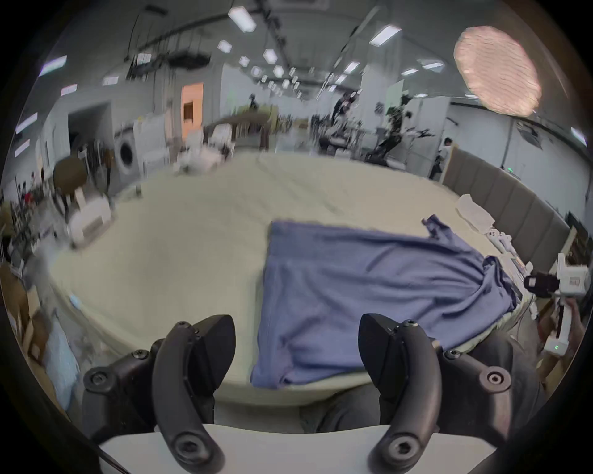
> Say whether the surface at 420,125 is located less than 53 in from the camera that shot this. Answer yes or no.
No.
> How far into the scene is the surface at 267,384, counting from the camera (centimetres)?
The surface at 267,384 sits about 14.3 cm away.
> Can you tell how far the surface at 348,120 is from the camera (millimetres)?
The camera is 3396 mm from the surface at 348,120.
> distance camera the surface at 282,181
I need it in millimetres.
Somewhere near 581 mm.
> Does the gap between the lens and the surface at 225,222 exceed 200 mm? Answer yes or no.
Yes.
